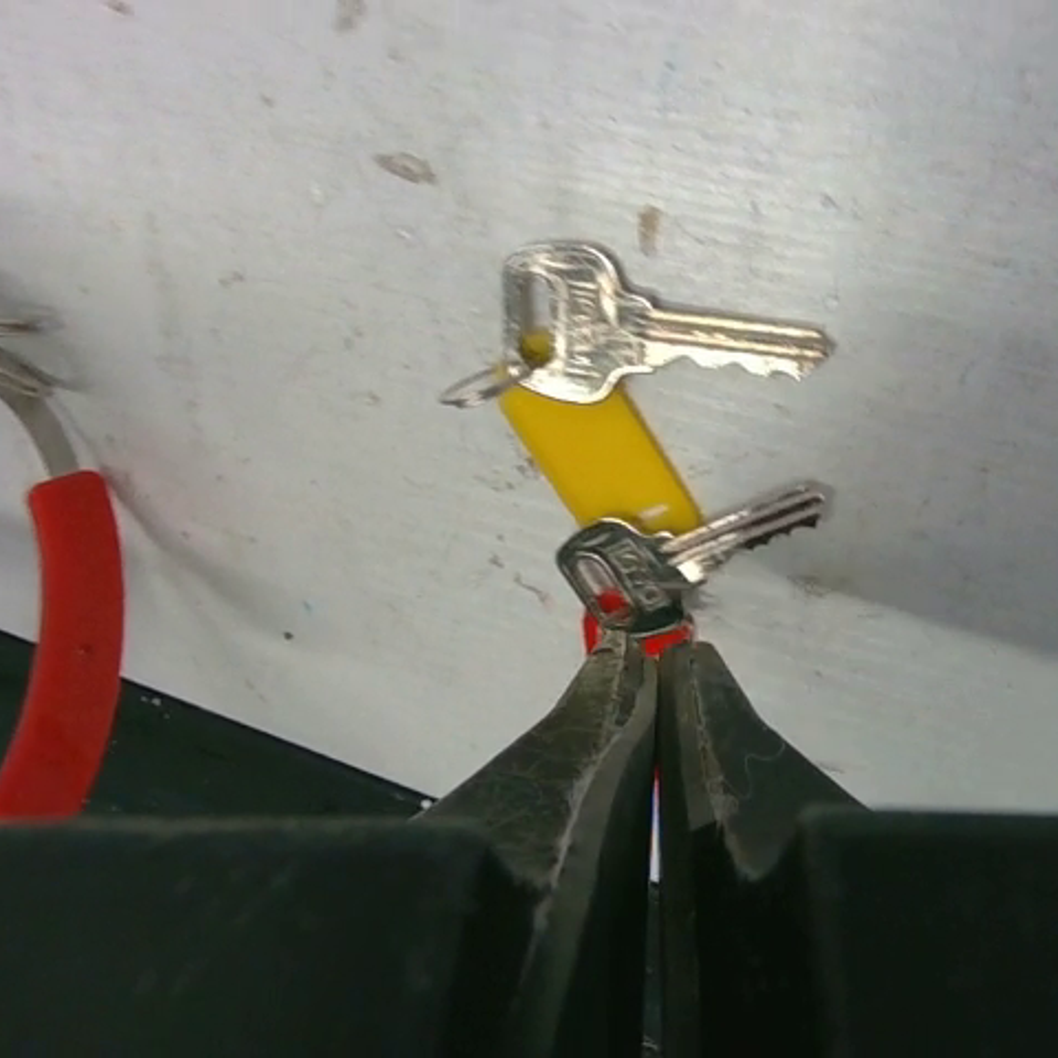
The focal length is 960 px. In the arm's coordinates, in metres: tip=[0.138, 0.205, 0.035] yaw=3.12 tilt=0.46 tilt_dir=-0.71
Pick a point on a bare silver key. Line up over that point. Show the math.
Bare silver key: at (620, 336)
Where the gripper would land: (708, 554)
Gap right in the picture ≈ -0.016 m
Gap up in the picture ≈ 0.039 m
Picture right, in the arm's axes = (cos(yaw), sin(yaw)) = (cos(3.12), sin(3.12)) = (-1.000, 0.022)
Picture up, in the arm's axes = (-sin(yaw), cos(yaw)) = (-0.022, -1.000)
Move = gap right * picture right + gap up * picture up = -0.016 * (-1.000, 0.022) + 0.039 * (-0.022, -1.000) = (0.015, -0.039) m
Target = tip + move = (0.138, 0.205) + (0.015, -0.039) = (0.153, 0.166) m
Distance to move = sqrt(0.015^2 + (-0.039)^2) = 0.042 m
Lined up before the move (within 0.02 m)? 0.042 >= 0.02, so no
